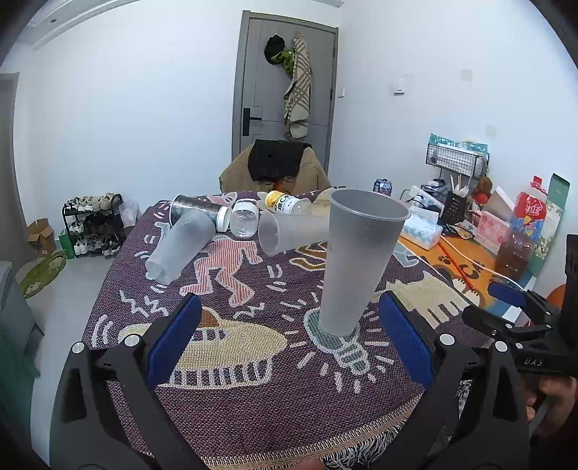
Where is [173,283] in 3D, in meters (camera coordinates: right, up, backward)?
(-0.200, -0.089, -0.342)

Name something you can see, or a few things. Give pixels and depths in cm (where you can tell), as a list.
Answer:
- patterned table rug [253,408]: 17.7 cm
- silver can [205,206]
- clear jar [244,224]
- yellow-capped bottle [287,202]: 58.3 cm
- tall frosted grey cup [355,260]: 20.8 cm

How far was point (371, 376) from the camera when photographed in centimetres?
21.7

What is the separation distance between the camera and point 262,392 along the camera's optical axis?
0.197 m

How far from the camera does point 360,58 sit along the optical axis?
1.280m

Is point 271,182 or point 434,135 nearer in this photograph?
point 434,135

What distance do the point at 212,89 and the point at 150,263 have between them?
1.670 m

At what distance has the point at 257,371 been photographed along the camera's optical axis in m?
0.222

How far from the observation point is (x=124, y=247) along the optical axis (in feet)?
1.232

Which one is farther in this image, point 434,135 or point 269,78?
point 269,78

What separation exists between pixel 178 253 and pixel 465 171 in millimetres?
953

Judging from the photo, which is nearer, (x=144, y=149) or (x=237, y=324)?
(x=237, y=324)

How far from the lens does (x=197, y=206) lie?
1.587 ft

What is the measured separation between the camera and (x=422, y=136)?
3.207 feet

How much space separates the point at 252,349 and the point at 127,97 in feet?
6.511

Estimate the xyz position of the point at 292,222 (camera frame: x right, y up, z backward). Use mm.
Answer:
(6, 17, -434)

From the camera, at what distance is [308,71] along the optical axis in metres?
1.482

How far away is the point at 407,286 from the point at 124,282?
1.686 feet
